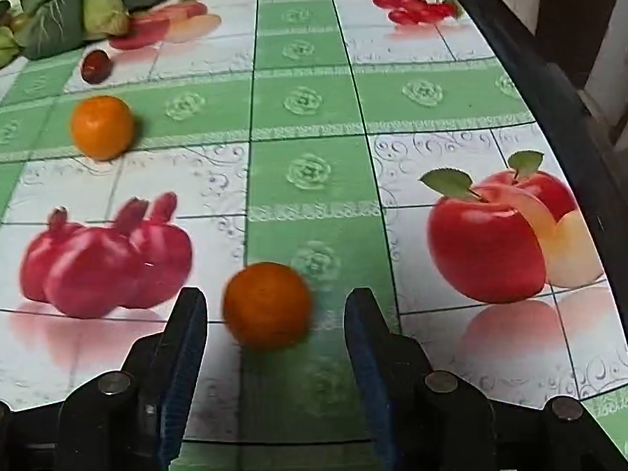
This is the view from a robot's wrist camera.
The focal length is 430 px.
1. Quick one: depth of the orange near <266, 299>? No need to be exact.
6 in
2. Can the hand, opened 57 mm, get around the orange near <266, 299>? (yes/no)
yes
